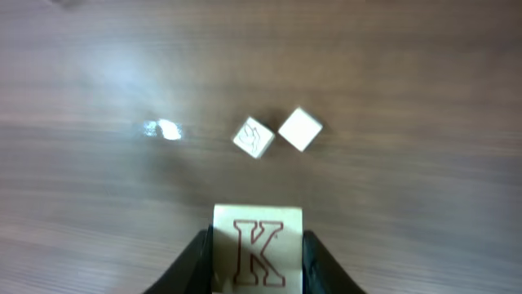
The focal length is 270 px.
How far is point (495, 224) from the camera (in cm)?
25.8
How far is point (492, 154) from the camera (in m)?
0.259
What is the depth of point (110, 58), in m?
0.326
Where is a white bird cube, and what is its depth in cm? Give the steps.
Location: (253, 140)
Endpoints: (240, 128), (266, 147)
Size in pixels = √((266 - 240)² + (147 - 128)²) = 32 px
Real size ≈ 3.3 cm
Distance = focal length · real size / size in pixels = 270 · 3.3 / 32 = 27.8 cm
